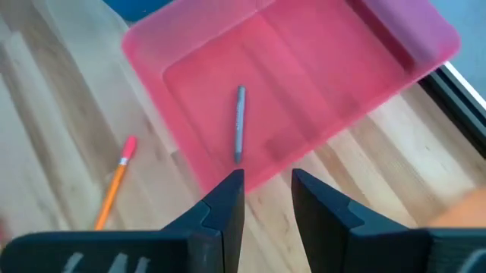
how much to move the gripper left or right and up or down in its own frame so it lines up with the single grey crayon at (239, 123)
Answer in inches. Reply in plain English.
The alignment correction needed for the single grey crayon at (239, 123) in the end effector's frame is 0.8 inches to the left and 0.9 inches down.

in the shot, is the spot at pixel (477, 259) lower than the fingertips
Yes.

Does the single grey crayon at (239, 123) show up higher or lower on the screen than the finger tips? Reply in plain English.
In the photo, the single grey crayon at (239, 123) appears higher than the finger tips.

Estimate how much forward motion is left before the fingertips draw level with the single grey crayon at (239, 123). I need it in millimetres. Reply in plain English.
For the fingertips to be even with the single grey crayon at (239, 123), the arm must advance 159 millimetres.

